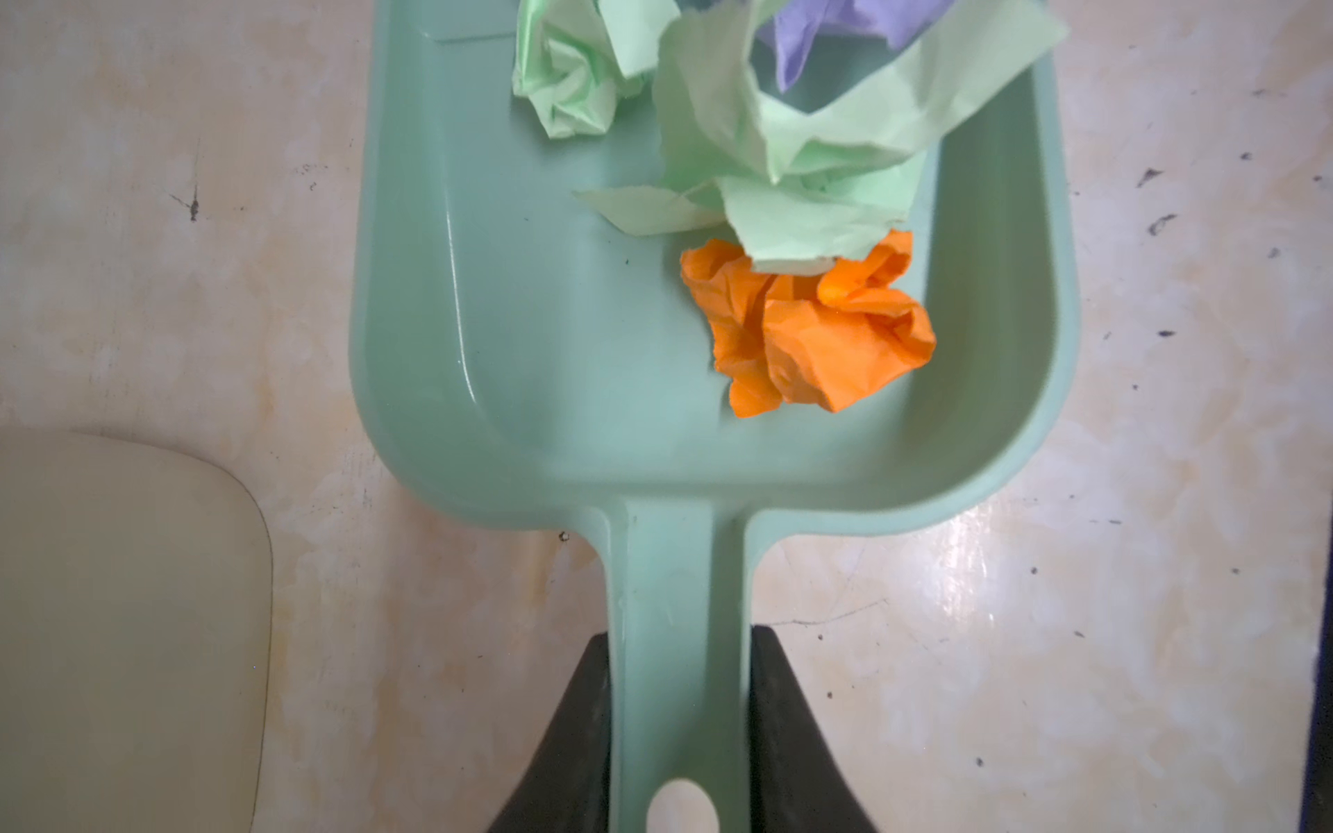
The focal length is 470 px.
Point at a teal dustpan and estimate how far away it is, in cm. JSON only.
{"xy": [539, 386], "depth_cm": 12.0}
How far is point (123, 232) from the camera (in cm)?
20.4
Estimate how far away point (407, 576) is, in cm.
17.9
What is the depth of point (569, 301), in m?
0.12
